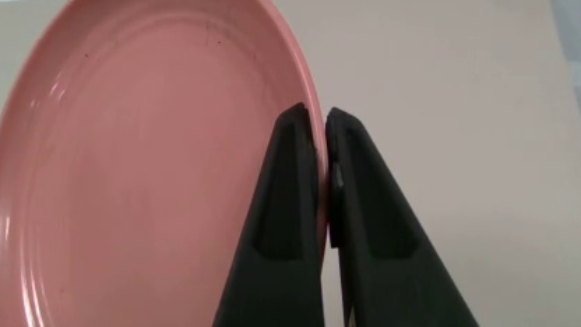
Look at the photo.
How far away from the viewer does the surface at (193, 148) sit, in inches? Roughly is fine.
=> I'd estimate 6 inches.
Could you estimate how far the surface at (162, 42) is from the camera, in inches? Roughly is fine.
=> 7 inches or so.
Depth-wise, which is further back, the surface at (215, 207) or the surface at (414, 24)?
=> I think the surface at (414, 24).
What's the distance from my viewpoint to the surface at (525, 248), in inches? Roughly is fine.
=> The depth is 13 inches.
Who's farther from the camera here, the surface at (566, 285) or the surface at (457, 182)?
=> The surface at (457, 182) is the more distant one.
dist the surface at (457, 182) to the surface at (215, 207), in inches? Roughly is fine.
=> It's about 11 inches.
